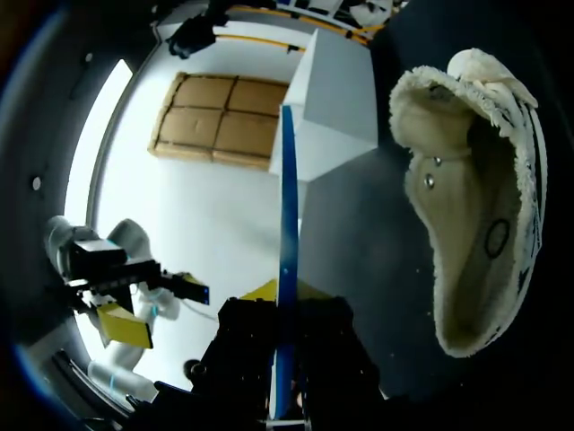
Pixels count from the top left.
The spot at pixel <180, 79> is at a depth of 4 feet.
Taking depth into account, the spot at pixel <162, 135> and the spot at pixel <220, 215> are 3 feet apart.
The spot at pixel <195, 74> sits 4 feet from the camera.
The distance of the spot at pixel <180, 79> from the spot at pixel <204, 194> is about 4 feet.
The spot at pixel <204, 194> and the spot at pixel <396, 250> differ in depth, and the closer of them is the spot at pixel <396, 250>.
